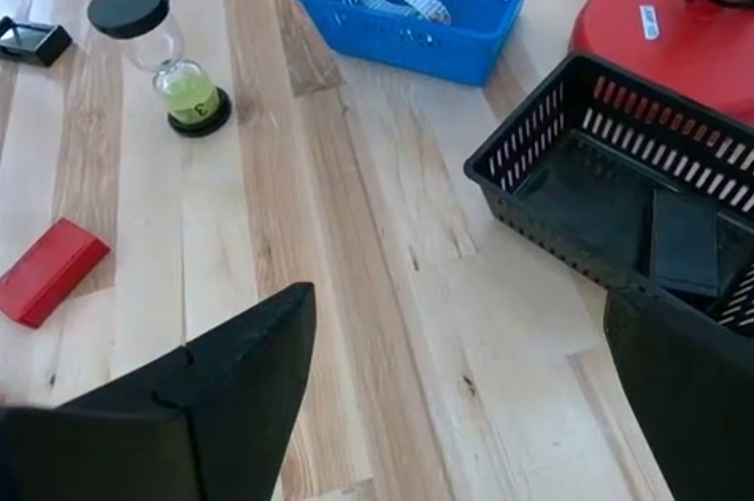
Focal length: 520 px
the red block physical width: 3.7 cm
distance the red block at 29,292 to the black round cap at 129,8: 17.5 cm
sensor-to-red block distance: 30.0 cm
